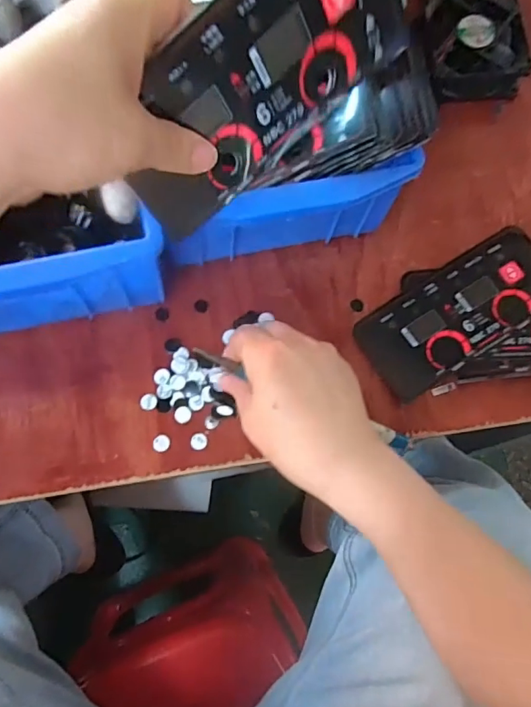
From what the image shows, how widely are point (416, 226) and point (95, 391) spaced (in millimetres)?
278

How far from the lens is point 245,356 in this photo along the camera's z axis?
0.935 ft

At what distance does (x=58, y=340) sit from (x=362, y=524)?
25.0 cm

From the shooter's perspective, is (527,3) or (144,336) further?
(527,3)

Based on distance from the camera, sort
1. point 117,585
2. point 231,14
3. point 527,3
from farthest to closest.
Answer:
point 117,585, point 527,3, point 231,14

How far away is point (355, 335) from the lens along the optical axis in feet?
1.245

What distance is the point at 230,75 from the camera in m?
0.257

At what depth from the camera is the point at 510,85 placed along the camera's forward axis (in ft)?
1.481

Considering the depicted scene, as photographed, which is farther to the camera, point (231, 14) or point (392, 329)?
point (392, 329)

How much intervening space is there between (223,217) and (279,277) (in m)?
0.070

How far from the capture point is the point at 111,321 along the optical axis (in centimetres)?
36.8

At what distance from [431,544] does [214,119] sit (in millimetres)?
246

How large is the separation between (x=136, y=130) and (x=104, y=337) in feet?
0.572

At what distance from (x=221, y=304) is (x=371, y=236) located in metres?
0.131

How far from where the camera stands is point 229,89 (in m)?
0.261

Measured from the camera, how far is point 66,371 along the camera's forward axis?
34.9cm

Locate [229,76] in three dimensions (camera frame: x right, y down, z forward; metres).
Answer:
(-0.018, -0.124, 0.257)

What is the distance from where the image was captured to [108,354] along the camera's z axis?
35.9cm

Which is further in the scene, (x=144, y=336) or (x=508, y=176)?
(x=508, y=176)

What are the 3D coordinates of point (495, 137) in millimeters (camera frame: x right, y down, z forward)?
(186, -167, 451)

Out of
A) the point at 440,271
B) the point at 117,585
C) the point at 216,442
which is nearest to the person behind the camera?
the point at 216,442

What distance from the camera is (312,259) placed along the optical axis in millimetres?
403

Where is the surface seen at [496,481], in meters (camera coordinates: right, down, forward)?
(0.186, 0.108, 0.390)
